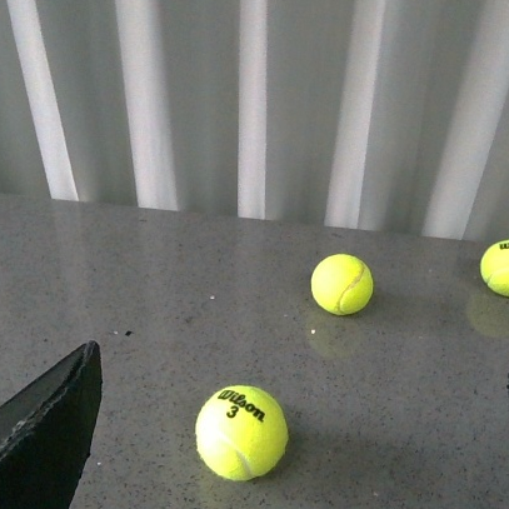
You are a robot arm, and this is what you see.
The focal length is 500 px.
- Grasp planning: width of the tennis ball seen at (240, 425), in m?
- approximately 0.065 meters
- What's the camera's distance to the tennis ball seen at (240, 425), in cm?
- approximately 34.5 centimeters
